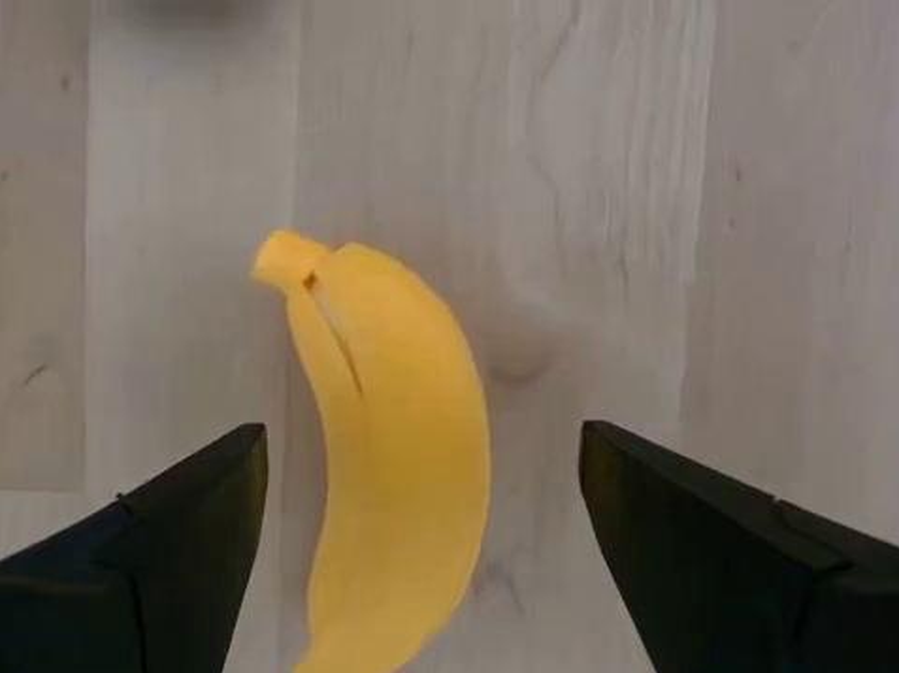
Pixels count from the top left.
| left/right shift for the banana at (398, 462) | 4 millimeters left |
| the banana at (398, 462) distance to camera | 111 millimeters |
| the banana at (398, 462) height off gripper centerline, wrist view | 3 millimeters down |
